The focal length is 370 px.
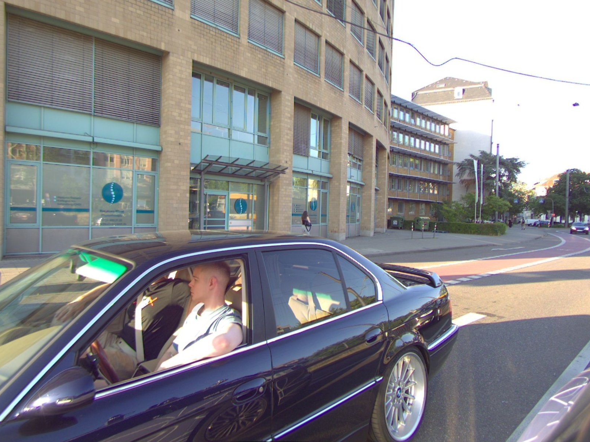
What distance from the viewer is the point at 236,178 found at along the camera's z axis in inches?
605

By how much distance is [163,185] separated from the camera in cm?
1270

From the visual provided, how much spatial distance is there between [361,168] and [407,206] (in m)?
28.4

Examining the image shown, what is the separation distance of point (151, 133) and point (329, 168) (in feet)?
36.2

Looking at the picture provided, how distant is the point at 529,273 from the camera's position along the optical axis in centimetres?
1106

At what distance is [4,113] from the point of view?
9.87 m

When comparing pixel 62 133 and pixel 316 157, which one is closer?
pixel 62 133

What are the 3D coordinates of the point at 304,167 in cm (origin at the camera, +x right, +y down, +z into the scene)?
(46, -265, 1878)

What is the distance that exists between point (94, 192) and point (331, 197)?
42.6 ft

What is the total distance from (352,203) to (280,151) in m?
9.25

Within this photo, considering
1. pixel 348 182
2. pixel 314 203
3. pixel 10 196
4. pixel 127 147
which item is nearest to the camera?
pixel 10 196

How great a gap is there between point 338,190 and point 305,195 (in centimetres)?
258

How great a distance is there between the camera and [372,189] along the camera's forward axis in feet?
84.6

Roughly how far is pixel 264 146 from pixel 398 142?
121 ft

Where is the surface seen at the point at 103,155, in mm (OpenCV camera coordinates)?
(-7159, -2337, 13156)

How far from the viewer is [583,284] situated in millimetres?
9275

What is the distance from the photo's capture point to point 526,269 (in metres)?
12.1

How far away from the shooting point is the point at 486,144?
2432 inches

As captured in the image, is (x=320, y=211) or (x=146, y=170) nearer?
(x=146, y=170)

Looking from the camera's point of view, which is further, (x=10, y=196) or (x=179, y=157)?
(x=179, y=157)

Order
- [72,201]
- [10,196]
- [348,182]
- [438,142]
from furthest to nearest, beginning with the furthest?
[438,142] → [348,182] → [72,201] → [10,196]

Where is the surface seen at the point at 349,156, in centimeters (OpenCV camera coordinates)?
(338, -395, 2350)

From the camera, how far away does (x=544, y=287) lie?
872 cm
